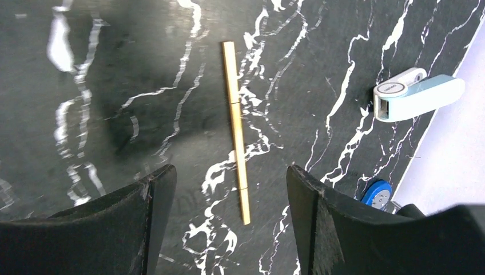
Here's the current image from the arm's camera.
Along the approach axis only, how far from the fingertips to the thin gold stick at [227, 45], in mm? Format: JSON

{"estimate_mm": 65}

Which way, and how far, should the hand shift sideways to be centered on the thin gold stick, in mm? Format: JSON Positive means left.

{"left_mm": 1}

